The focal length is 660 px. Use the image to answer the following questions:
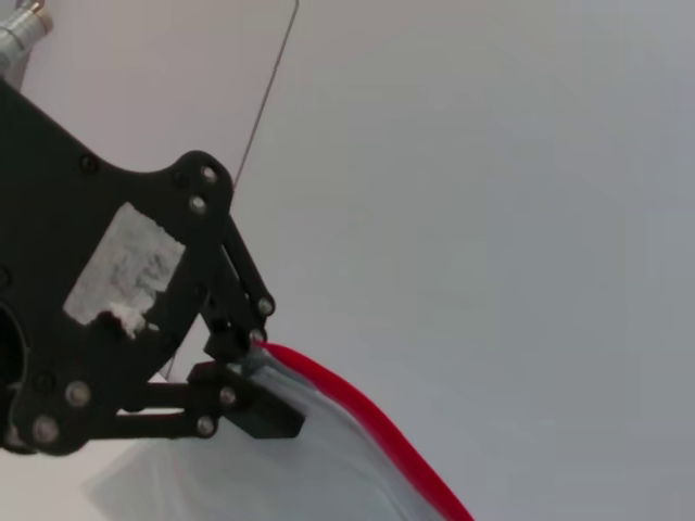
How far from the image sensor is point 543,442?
0.362 meters

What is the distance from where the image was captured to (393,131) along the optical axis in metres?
0.407

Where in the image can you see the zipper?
(369,429)

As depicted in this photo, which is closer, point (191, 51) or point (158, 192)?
point (158, 192)

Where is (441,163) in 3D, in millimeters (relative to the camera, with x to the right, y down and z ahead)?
(51, -59, 389)

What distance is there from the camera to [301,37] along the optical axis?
44.1 centimetres

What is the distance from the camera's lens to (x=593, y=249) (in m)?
0.345

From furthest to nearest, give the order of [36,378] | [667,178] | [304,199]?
[304,199], [667,178], [36,378]

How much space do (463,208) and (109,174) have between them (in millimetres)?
281

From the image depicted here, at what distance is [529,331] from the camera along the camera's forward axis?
365mm

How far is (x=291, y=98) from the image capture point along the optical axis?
44.8 cm

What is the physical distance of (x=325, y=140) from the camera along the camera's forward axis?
434 mm

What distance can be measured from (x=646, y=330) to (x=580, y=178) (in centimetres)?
8.4

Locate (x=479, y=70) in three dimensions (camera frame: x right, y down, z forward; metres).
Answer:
(0.071, -0.109, 0.376)

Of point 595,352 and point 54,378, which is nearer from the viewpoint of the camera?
point 54,378

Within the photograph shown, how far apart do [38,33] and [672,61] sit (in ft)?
0.956

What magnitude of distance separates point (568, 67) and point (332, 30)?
15.6 centimetres

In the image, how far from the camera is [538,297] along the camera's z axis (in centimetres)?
36.2
